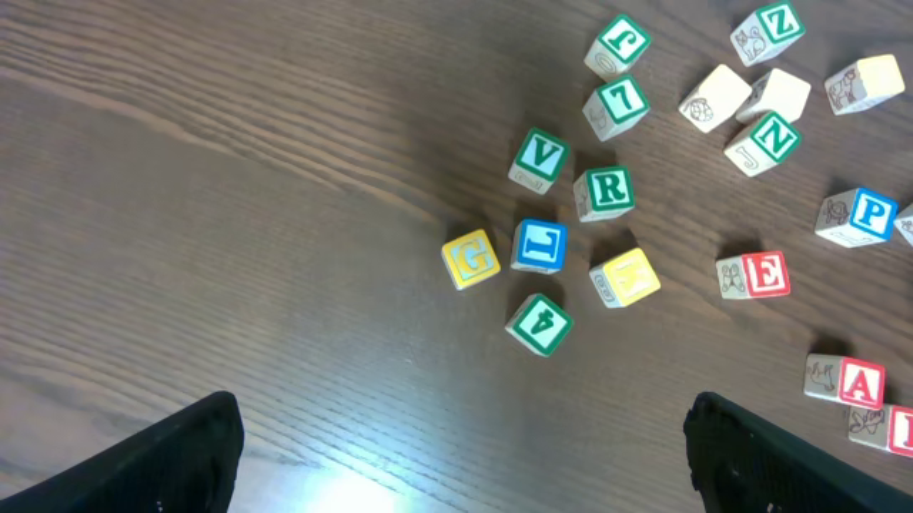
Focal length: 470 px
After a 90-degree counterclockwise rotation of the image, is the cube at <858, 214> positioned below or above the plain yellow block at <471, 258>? above
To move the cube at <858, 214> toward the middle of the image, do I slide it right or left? left
